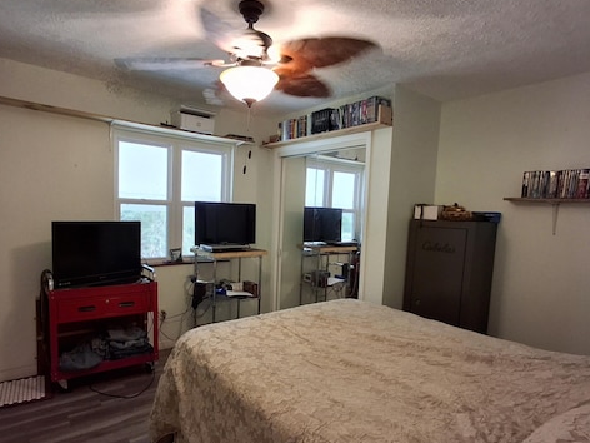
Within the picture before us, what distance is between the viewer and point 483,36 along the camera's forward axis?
88.4 inches

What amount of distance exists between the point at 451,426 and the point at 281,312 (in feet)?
4.43

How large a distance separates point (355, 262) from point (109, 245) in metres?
2.86

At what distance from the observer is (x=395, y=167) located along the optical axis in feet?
10.3

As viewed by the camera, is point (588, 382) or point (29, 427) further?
point (29, 427)

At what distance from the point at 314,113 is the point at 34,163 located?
2.36 m

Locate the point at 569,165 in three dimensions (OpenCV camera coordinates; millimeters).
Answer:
(1913, -374, 2774)

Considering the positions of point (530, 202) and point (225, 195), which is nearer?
point (530, 202)

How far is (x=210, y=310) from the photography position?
3791 millimetres

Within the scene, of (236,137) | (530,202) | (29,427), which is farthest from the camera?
(236,137)

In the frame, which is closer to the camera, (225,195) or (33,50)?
(33,50)

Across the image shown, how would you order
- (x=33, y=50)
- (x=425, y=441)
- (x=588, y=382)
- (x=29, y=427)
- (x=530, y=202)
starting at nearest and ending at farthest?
(x=425, y=441) < (x=588, y=382) < (x=29, y=427) < (x=33, y=50) < (x=530, y=202)

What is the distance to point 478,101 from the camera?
3.28 m

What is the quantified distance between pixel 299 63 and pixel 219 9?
0.81 meters

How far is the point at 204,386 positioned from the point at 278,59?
6.55ft

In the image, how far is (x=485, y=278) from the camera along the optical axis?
304 cm

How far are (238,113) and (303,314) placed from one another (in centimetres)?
248

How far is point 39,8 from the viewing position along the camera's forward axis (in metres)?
1.95

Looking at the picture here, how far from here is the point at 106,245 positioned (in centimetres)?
281

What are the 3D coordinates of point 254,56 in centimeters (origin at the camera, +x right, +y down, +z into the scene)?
(-25, -96, 227)

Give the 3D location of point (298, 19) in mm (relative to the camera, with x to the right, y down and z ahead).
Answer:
(7, -1050, 2044)

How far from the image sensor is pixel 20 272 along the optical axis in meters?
2.69

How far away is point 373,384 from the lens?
57.9 inches
